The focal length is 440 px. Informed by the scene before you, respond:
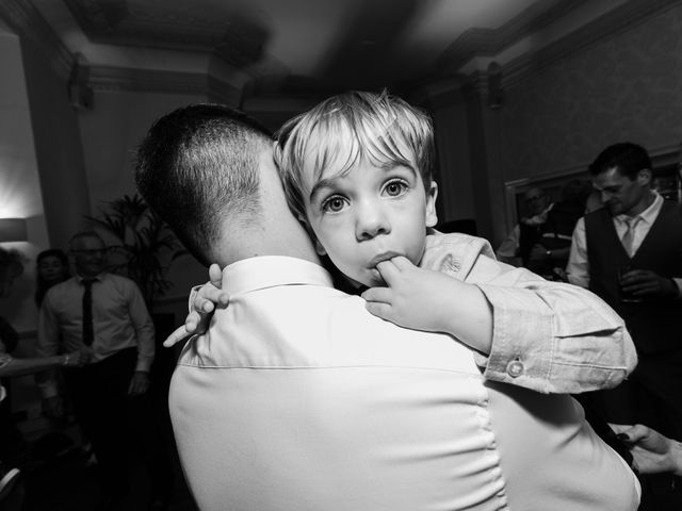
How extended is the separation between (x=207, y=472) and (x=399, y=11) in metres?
6.03

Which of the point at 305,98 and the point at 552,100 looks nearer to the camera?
the point at 552,100

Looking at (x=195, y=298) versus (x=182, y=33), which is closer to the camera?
(x=195, y=298)

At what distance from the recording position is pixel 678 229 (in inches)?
101

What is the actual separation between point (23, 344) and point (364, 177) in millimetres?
4798

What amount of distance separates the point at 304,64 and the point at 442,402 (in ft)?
24.2

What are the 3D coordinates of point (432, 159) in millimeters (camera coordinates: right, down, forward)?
(175, -185, 853)

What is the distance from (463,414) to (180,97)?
22.3 ft

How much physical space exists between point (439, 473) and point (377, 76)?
25.9 feet

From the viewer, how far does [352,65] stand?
7164mm

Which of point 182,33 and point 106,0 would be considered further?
point 182,33

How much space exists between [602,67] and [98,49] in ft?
20.5

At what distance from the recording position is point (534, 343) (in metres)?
0.58

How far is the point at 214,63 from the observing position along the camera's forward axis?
645 centimetres

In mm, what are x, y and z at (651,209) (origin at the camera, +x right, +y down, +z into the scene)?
(1844, -275, 2633)

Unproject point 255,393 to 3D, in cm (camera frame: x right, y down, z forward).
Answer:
(-12, 19, 61)

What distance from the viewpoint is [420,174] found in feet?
2.66

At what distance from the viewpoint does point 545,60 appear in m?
6.04

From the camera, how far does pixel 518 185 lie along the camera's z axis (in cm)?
678

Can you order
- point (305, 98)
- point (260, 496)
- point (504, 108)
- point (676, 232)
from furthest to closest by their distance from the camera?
1. point (305, 98)
2. point (504, 108)
3. point (676, 232)
4. point (260, 496)

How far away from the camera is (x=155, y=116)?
6.21 meters

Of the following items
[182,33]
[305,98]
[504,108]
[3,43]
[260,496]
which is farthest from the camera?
[305,98]

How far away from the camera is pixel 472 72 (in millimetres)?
7078
